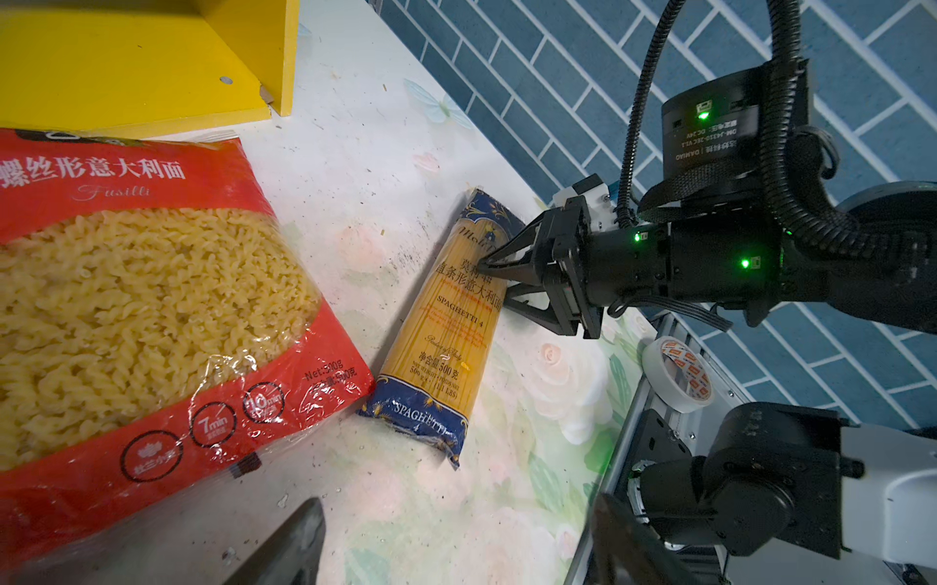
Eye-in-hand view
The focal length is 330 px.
Were the wrist camera rolled upside down about its lens axis, would the dark-blue spaghetti pack show up to the right or left of the tape roll? Format: JSON
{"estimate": "right"}
If objects are stored in an array ordered by image column, with index 0 at the left, which gets the last index: the dark-blue spaghetti pack or the tape roll? Format: JSON
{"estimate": "the tape roll"}
